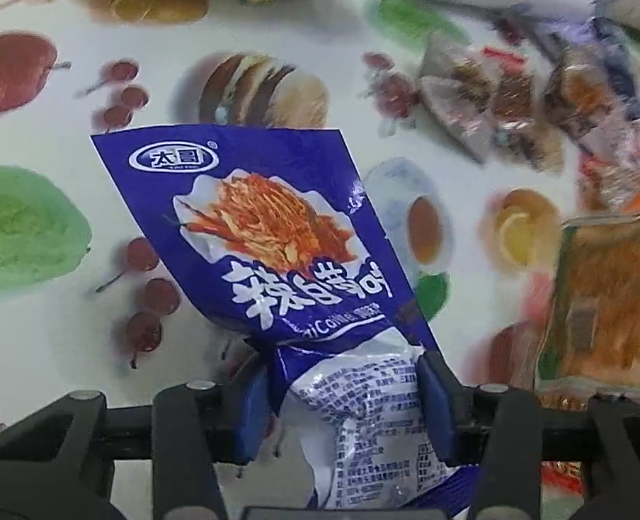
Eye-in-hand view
Query: Distance of the point at (49, 312) from camera < 5.7 inches? (yes/no)
Result: No
Query: What's farther from the viewpoint: the point at (303, 263) or the point at (163, 109)?
Result: The point at (163, 109)
Query: Compute the depth of the point at (50, 261) in camera coordinates. Round it.
Result: 10 inches
Query: Depth of the point at (62, 4) from the viewer? Round it.
Result: 13 inches
Query: The point at (382, 122) — depth? Round it.
Result: 15 inches
Query: What's the z-distance of the point at (547, 276) from the camera? Round it.
Result: 14 inches
